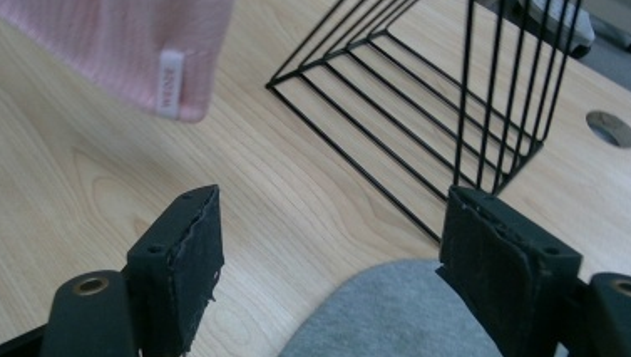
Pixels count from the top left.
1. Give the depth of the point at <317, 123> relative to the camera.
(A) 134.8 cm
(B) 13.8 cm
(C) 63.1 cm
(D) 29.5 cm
D
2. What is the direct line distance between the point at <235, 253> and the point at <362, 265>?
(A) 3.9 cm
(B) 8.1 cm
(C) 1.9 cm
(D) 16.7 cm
B
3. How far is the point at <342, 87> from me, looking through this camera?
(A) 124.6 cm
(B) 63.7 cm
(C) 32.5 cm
C
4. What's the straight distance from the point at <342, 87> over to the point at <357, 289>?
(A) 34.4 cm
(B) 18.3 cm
B
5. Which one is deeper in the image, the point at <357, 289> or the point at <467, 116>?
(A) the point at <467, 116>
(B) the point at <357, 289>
A
